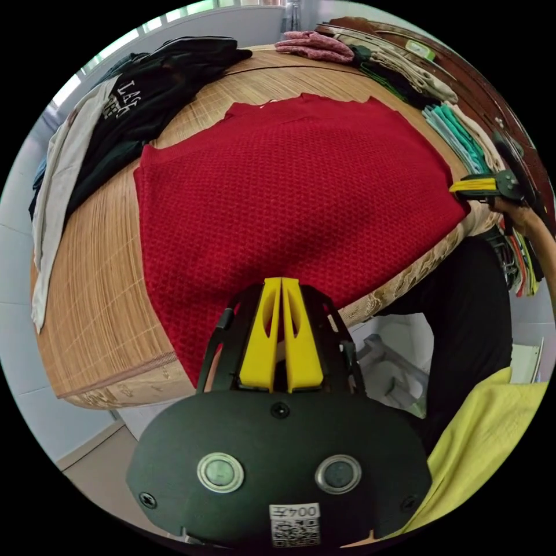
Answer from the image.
- the spot at pixel (340,147) camera depth: 8.0 in
- camera depth of the spot at pixel (324,276): 7.0 in
- depth of the spot at pixel (319,154): 7.8 in
